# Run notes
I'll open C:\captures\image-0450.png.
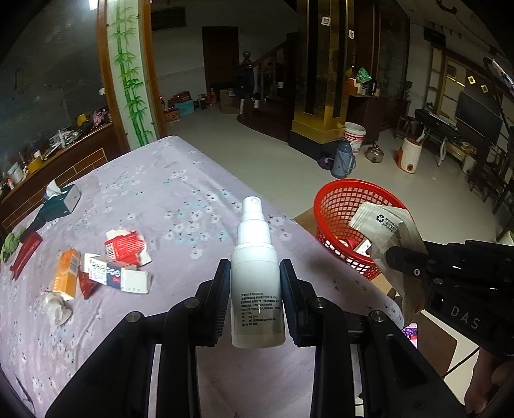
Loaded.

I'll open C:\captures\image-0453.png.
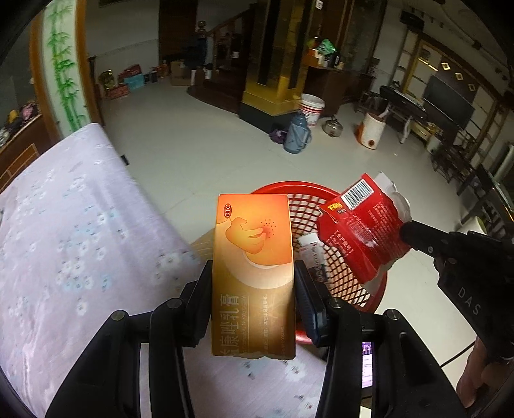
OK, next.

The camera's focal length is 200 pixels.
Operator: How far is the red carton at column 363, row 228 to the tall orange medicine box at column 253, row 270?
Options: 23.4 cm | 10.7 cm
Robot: 10.7 cm
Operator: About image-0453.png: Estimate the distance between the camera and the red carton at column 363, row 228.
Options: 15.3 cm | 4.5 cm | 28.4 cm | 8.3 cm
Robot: 15.3 cm
